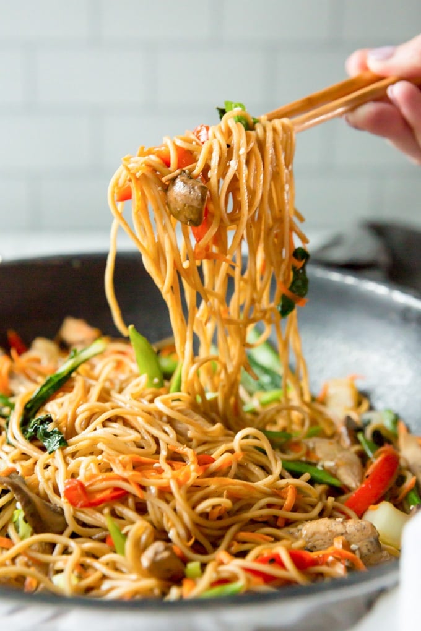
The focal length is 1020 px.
Could you estimate how far the green leafy vegetable located at column 47, row 391 is from the camera? Round it. Answer: 0.64 m
Distance of the cooked chicken chunk located at column 347, row 530 relative to the stir fried vegetable located at column 296, row 284? Round it. Answer: 0.16 m
Find the depth of the red bell pepper strip located at column 304, row 561. Round it. Answer: 0.51 m
Let me know whether the stir fried vegetable located at column 296, row 284 is farther from the camera than 0.3 m. Answer: yes
Find the depth of the cooked chicken chunk located at column 347, row 530. Round it. Answer: 0.54 m
How far off is the spot at column 381, row 433 from whoever took this picture? Round it. Answer: 0.68 m
